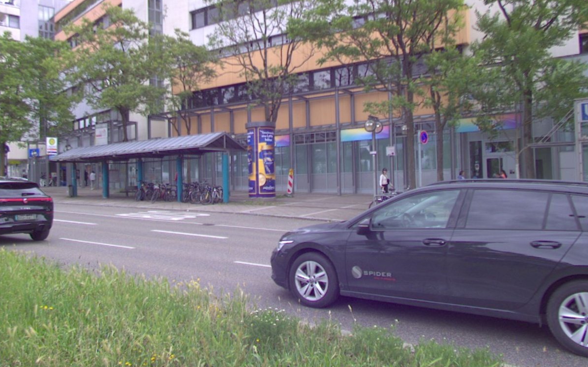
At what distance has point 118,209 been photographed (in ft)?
82.1

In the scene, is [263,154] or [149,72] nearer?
[263,154]

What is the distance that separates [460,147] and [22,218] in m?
24.3

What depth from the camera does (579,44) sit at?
27.8 metres

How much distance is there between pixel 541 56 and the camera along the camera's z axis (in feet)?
57.4

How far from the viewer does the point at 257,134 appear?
2505 centimetres

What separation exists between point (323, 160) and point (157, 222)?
16876 millimetres

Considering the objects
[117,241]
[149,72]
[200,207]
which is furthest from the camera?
[149,72]

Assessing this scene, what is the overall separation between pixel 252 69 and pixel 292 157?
19.8ft

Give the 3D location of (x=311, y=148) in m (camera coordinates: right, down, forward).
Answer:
(1.17, -2.38, 33.81)

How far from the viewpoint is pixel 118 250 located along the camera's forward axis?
10.5m

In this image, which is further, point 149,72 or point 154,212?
point 149,72

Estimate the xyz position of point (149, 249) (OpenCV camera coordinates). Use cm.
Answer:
(-320, 142, 1065)

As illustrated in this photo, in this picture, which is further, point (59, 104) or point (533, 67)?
point (59, 104)

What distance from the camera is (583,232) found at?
14.0 ft

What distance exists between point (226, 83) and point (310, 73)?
7383 millimetres

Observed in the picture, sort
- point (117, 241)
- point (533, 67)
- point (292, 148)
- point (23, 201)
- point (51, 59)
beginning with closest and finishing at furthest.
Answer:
point (23, 201) < point (117, 241) < point (533, 67) < point (292, 148) < point (51, 59)

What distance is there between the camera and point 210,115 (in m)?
38.1

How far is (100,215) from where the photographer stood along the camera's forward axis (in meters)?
21.9

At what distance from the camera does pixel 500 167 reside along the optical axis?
27.5 metres

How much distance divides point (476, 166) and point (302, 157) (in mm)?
11125

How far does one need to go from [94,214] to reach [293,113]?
16.3m

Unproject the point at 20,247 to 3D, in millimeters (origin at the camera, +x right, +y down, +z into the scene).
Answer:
(-6011, 1378, 10424)
